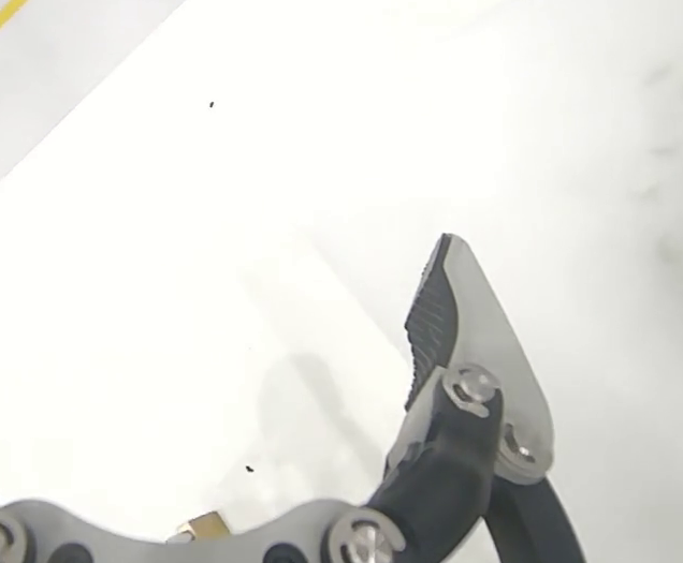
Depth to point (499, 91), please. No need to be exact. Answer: Approximately 0.28 metres.
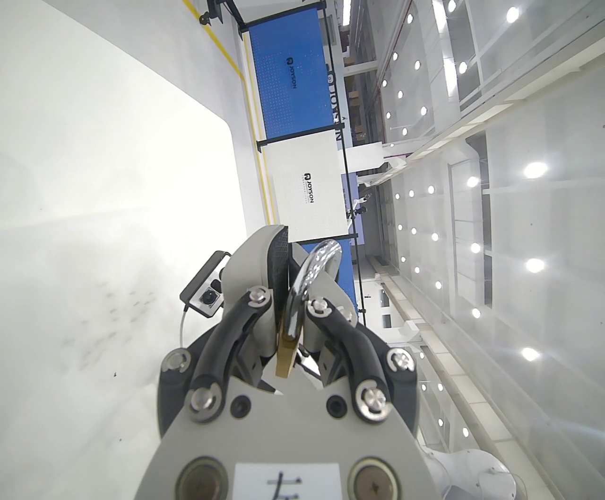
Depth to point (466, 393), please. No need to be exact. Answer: Approximately 4.23 metres.
